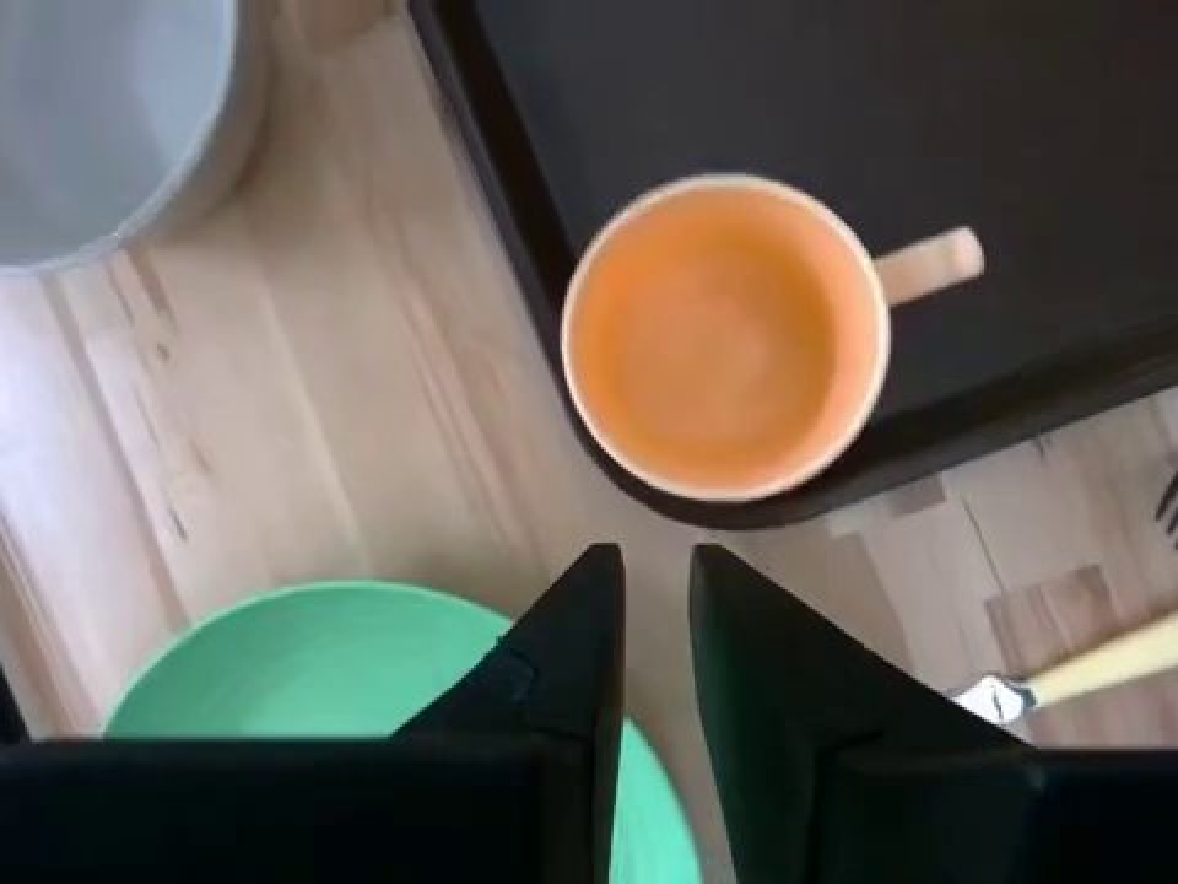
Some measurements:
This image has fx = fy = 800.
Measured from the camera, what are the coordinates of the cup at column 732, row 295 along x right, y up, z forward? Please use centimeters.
(5.0, 5.5, 28.7)
